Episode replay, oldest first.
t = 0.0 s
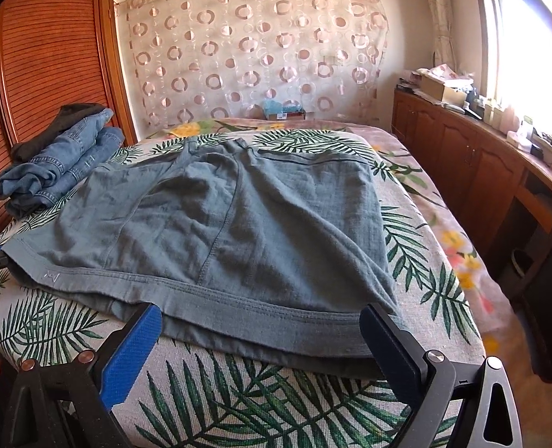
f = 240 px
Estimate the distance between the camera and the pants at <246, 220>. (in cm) 21.7cm
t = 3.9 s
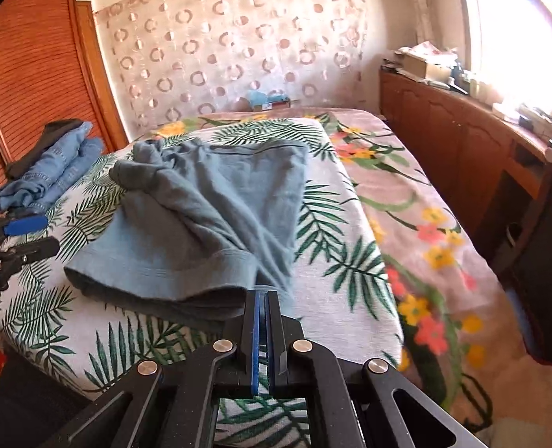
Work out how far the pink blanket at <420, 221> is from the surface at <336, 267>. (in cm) 52.4cm
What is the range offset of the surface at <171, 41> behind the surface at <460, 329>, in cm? 112.8cm
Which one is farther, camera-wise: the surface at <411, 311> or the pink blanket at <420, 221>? the pink blanket at <420, 221>
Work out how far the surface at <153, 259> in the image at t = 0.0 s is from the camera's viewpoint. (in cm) 18.0cm
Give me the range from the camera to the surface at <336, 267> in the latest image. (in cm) 20.6cm
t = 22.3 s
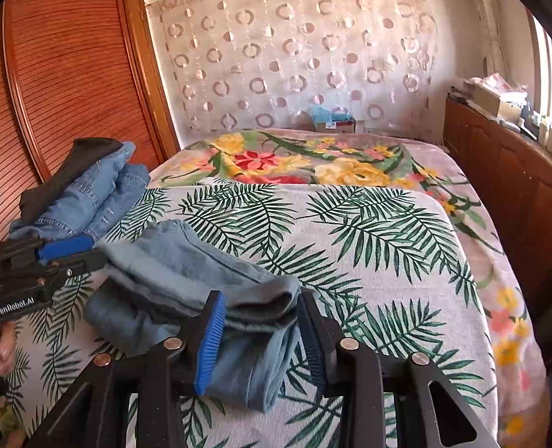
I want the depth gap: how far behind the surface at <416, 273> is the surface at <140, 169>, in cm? 19.3cm
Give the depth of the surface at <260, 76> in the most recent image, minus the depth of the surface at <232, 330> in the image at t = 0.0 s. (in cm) 154.8cm
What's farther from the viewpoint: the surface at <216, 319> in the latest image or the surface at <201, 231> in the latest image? the surface at <201, 231> in the latest image
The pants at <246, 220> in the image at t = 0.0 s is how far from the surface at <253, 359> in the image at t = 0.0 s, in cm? 12.3cm
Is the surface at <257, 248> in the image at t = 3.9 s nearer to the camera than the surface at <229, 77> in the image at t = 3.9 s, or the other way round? the surface at <257, 248> in the image at t = 3.9 s
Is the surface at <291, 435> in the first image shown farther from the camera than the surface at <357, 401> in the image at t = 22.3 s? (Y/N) Y
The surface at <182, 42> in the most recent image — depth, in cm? 153.7cm
